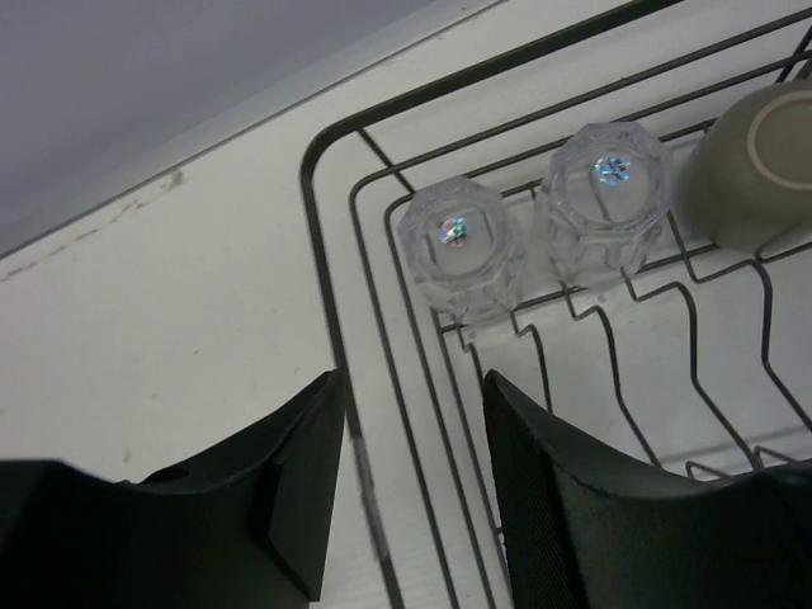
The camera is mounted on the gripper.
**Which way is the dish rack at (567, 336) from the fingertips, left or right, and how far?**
Should be 86 mm to the right.

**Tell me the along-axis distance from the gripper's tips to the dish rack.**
87 mm more.

